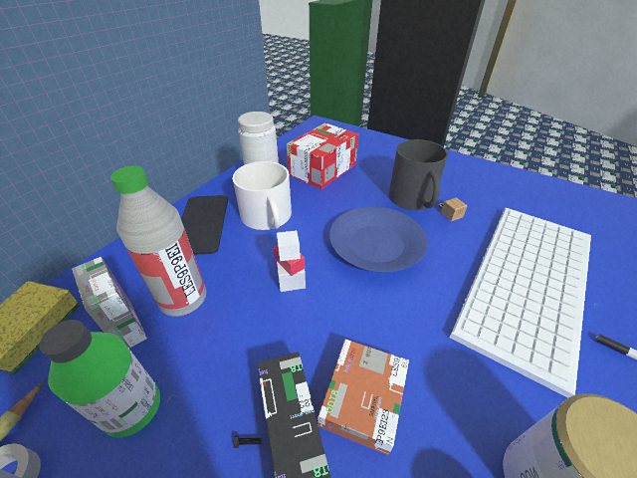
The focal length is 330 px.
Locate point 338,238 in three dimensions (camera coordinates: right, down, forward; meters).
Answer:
(0.032, -0.001, 0.519)

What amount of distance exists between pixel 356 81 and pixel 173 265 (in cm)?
237.6

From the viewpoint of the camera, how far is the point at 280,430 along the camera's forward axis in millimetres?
294

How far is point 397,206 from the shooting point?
60.3 cm

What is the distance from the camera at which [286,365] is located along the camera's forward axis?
1.109 ft

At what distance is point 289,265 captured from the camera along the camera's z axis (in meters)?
0.422

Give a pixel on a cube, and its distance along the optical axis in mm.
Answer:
(288, 245), 406 mm

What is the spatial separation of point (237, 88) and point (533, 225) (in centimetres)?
74.7

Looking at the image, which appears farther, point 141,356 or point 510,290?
point 510,290

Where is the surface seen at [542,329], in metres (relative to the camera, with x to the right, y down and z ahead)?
(0.270, 0.108, 0.396)

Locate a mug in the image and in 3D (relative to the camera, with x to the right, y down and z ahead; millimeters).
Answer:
[262, 200], at (-88, -60, 514)

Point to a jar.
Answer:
(258, 137)

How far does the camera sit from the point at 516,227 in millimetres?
539

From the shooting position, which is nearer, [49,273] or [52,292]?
[52,292]

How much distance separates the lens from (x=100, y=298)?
33.8cm

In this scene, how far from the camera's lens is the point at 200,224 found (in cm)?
55.1

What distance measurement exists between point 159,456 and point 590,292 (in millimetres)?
566

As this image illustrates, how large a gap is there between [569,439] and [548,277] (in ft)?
0.951

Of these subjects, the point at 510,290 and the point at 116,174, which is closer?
the point at 116,174

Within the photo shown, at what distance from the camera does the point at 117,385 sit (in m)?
0.281
